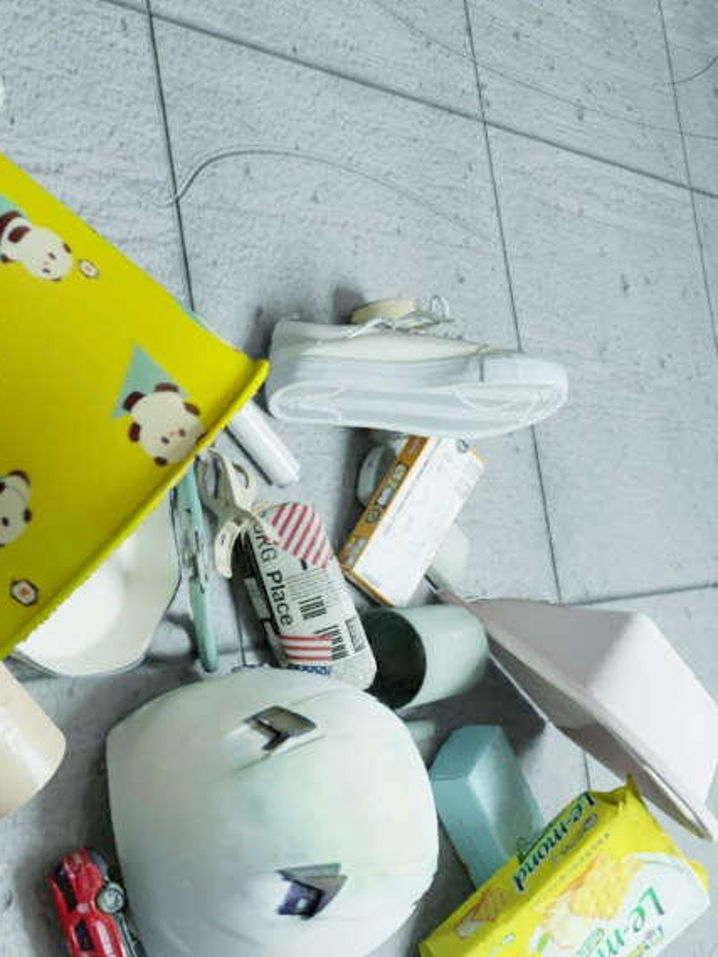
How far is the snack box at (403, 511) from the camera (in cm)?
129.6
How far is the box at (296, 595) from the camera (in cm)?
117.3
